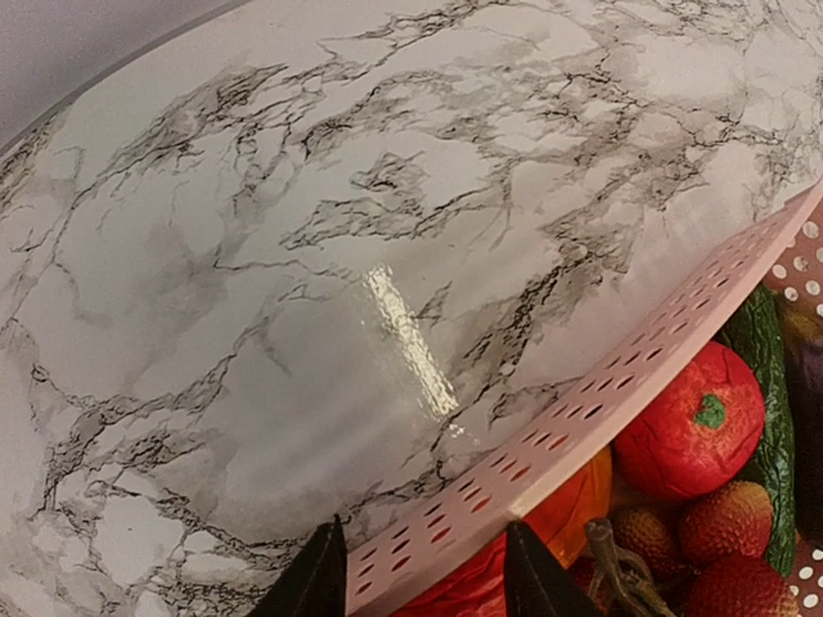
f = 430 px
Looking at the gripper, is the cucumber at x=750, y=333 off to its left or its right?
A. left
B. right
B. right
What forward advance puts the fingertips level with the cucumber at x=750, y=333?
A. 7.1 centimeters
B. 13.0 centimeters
A. 7.1 centimeters
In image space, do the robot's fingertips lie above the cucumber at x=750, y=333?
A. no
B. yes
A. no
